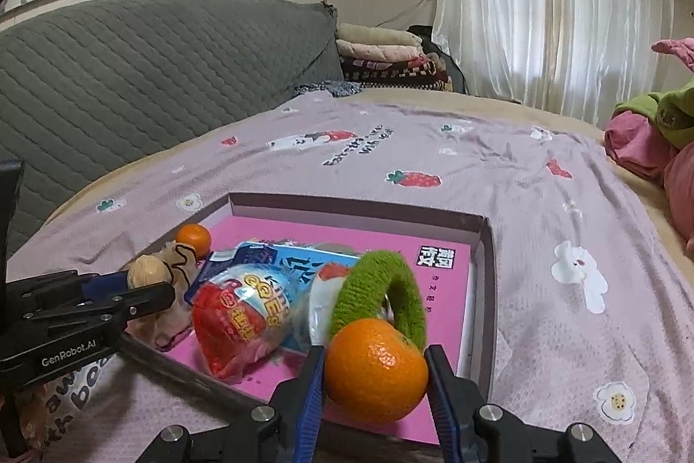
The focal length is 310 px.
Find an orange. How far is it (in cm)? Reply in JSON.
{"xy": [376, 373], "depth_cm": 9.5}
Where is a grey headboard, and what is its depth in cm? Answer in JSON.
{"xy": [199, 50], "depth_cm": 69.9}
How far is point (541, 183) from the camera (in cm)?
42.6
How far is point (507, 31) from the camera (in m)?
1.792
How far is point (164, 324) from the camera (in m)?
0.177
